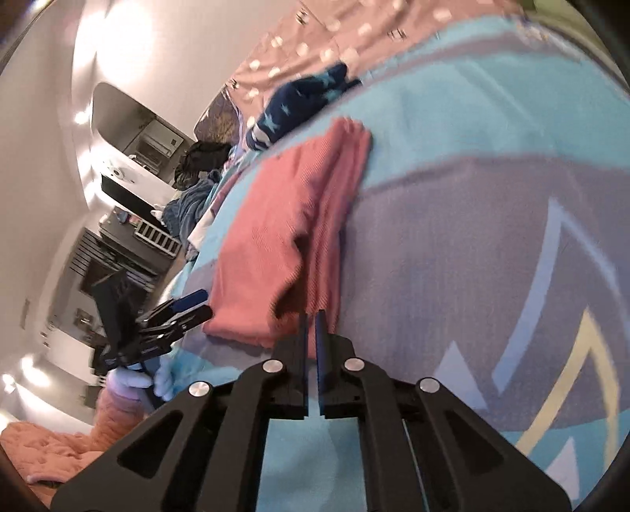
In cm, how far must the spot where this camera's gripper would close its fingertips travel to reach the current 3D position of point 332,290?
3.8

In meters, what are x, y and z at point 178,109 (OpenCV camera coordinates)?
(-1.100, -1.219, 1.512)

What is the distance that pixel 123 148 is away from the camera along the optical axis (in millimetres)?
2675

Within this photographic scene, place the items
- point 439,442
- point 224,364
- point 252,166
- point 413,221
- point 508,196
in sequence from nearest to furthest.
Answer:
point 439,442 → point 508,196 → point 413,221 → point 224,364 → point 252,166

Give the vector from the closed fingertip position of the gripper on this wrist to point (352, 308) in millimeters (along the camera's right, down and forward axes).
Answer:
(25, -3, 22)

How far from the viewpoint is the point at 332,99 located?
0.429m

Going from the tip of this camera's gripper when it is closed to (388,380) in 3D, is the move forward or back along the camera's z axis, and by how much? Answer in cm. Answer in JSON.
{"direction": "back", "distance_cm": 5.9}

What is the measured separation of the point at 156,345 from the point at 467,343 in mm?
266

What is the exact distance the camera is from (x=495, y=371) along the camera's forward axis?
7.5cm

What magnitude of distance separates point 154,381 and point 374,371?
0.971 feet

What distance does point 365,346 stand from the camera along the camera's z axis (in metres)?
0.130

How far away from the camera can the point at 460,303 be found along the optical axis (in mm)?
104

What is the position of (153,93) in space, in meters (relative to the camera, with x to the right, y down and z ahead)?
(-1.339, -1.384, 1.369)

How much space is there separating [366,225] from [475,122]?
137mm

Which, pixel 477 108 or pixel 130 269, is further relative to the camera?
pixel 130 269

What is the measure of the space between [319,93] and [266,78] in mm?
838

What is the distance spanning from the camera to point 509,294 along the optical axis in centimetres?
8.7

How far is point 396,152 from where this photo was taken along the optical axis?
196mm

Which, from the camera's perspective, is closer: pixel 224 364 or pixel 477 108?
pixel 477 108

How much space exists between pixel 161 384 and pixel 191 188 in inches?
44.84

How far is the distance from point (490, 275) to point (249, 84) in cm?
143.4

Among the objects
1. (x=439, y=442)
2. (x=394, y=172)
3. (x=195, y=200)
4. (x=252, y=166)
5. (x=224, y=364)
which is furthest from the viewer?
(x=195, y=200)

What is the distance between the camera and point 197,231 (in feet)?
3.011

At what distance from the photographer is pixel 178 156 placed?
3408mm

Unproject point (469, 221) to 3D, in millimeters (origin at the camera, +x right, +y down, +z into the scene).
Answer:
(92, -21, 120)

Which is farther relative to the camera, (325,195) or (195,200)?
(195,200)

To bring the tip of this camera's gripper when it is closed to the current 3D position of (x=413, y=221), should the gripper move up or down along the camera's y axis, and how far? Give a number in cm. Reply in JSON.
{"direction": "up", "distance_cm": 6.0}
